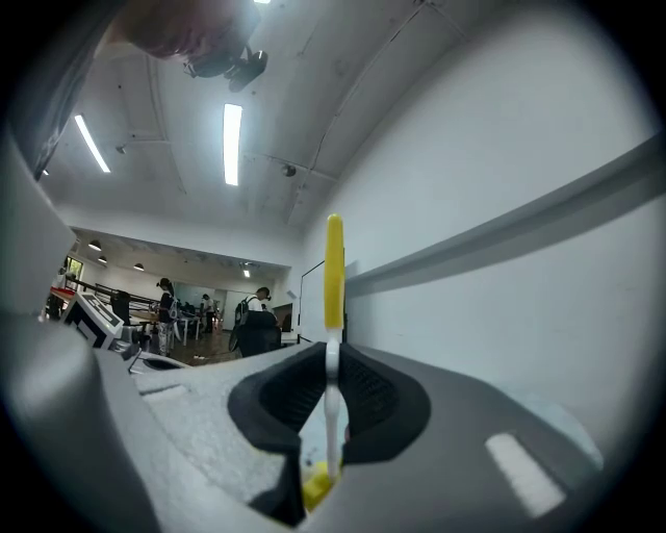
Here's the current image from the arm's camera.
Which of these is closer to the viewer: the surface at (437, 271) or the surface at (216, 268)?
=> The surface at (437, 271).
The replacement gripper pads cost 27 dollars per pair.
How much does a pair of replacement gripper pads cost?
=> 27 dollars
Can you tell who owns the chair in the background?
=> No, I can't tell that.
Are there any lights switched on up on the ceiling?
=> Yes, some ceiling lights are on.
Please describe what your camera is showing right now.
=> A fisheye view shows a slim yellow and white object upright between black gripper jaws, beside a pale wall, with people and furniture further back in a bright room.
